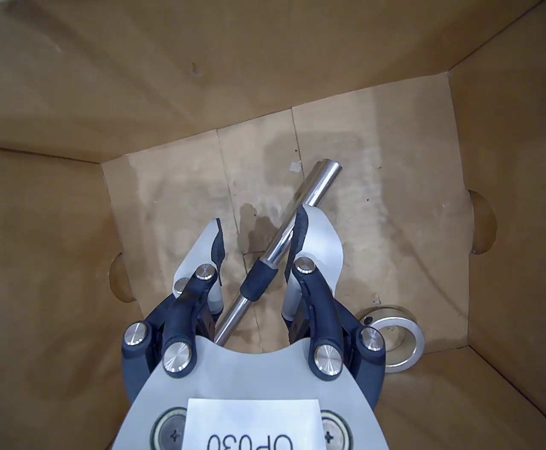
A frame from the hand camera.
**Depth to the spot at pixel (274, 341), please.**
Roughly 43.7 cm.

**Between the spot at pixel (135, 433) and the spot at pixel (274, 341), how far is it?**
Roughly 42.4 cm.

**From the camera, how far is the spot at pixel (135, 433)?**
Roughly 6.6 cm.

